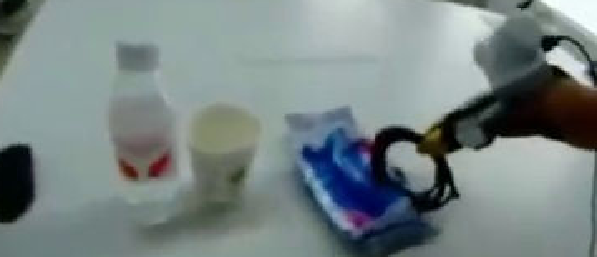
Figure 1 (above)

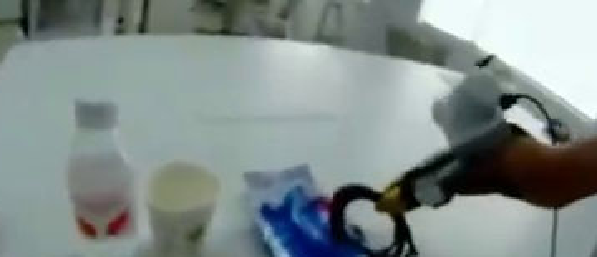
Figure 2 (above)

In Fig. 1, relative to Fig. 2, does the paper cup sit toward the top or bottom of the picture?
top
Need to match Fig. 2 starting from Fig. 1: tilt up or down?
up
